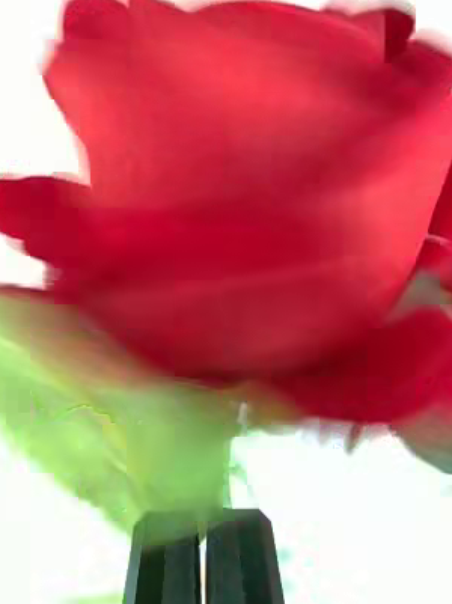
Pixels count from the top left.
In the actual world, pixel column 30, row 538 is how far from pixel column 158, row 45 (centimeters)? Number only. 27.4
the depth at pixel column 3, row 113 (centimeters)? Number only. 26.5
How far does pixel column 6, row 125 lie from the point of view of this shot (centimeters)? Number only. 26.7
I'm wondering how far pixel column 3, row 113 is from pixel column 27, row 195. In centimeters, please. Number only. 4.8
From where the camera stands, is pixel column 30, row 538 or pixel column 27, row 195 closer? pixel column 27, row 195
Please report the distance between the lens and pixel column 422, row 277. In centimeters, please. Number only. 25.4
